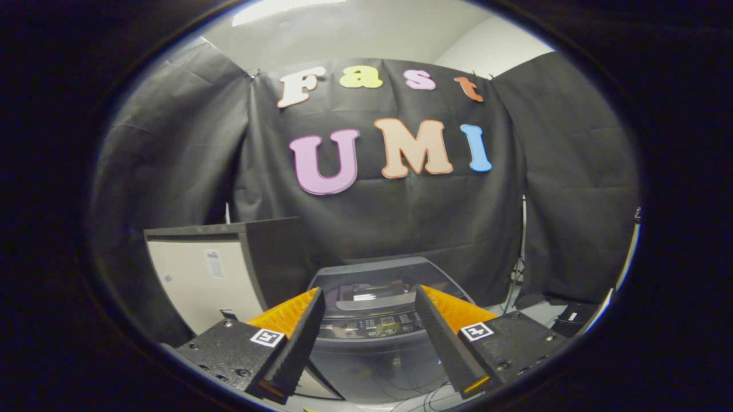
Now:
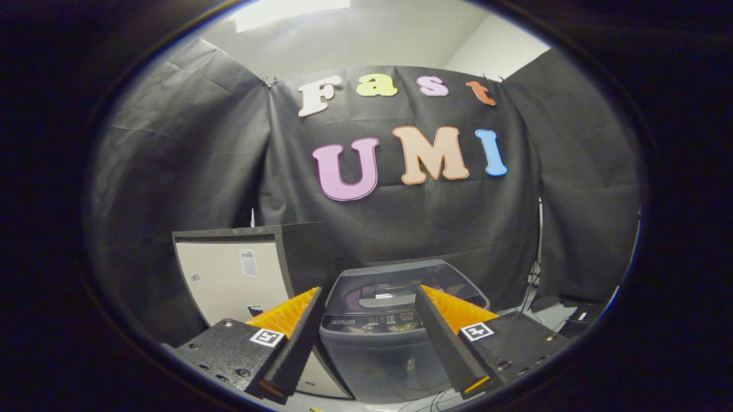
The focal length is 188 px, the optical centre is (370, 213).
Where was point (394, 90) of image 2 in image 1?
[379, 82]
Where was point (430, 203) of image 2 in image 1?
[411, 198]
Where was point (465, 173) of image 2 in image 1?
[448, 167]
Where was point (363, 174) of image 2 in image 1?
[342, 166]
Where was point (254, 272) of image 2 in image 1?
[221, 273]
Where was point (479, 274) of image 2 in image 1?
[461, 272]
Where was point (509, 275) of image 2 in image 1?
[493, 272]
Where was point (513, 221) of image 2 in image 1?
[497, 218]
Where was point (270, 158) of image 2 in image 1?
[246, 150]
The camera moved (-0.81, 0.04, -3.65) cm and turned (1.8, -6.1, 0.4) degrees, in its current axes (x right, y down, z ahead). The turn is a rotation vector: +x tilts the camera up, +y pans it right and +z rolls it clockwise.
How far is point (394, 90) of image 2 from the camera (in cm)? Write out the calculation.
Same point in image 1: (379, 82)
Lens distortion: too large to triangulate
Estimated depth ≈ 78.5 cm
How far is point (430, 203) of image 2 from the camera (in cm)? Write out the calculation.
Same point in image 1: (411, 198)
Lens distortion: small
With the camera's turn undone = (411, 198) rotated by (-1.8, 6.1, -0.4) degrees = (432, 203)
Disparity in x = 432 − 430 = 2 px, too small to triangulate
Estimated depth ≈ 75.8 cm
